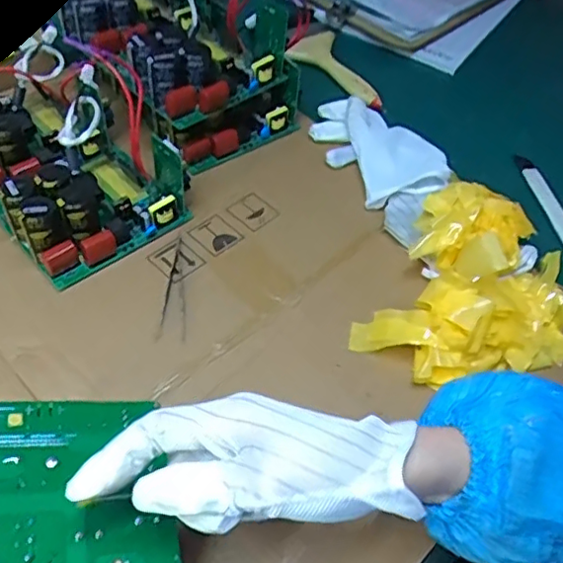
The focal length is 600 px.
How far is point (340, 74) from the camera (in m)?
0.721
